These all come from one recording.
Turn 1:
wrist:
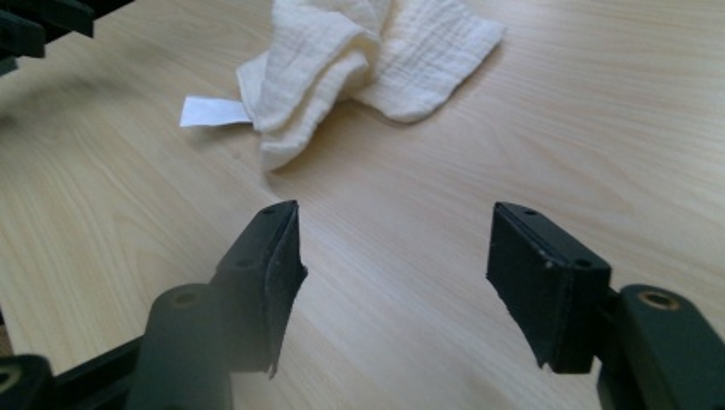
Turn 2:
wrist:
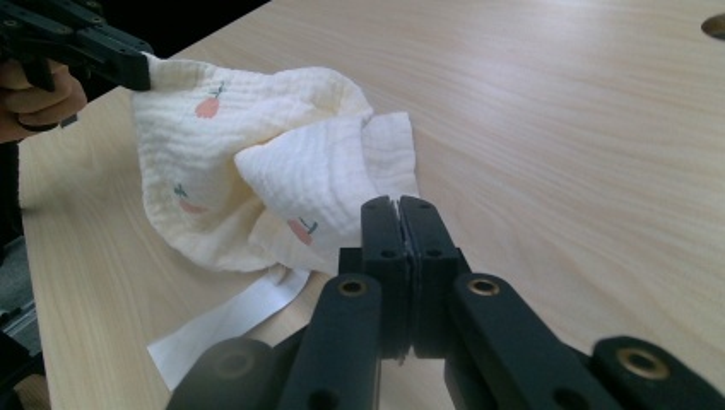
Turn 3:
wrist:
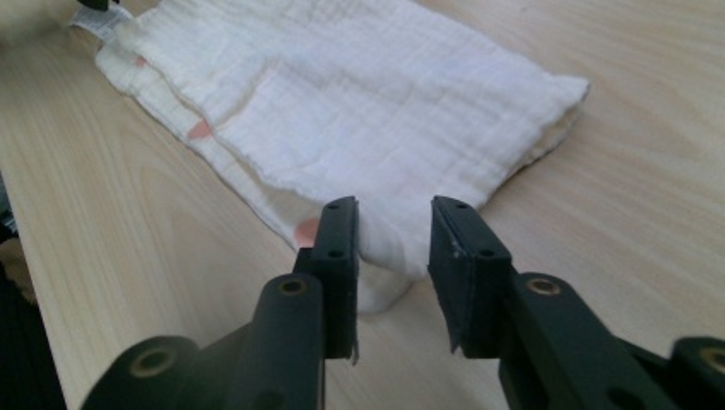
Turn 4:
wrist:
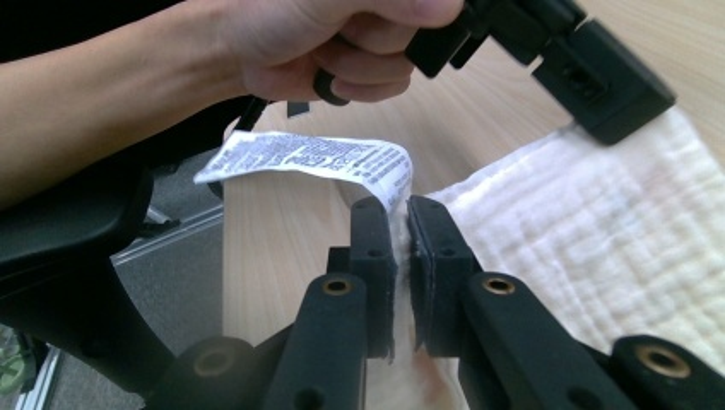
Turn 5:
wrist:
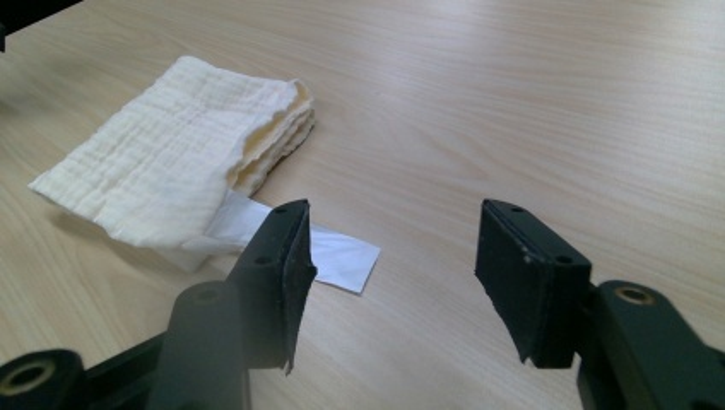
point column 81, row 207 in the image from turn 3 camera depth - 0.19 metres
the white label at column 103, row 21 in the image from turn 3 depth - 0.28 metres
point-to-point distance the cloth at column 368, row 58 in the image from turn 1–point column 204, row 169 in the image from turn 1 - 0.13 metres
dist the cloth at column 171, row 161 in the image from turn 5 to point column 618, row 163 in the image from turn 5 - 0.26 metres
